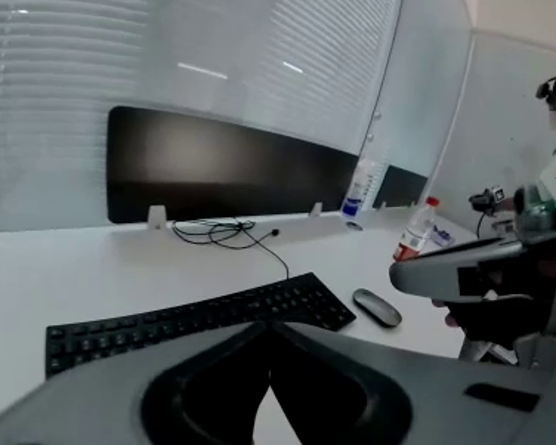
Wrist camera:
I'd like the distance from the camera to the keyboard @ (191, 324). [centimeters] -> Its depth is about 26.6 cm.
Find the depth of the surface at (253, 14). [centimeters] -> Roughly 39.4 cm from the viewpoint.
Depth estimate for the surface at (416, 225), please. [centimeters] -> I'd say 54.0 cm.
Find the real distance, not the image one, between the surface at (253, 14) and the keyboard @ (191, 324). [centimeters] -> Estimated: 63.0 cm.
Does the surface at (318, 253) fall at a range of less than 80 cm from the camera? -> Yes
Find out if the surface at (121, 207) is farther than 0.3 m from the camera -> Yes
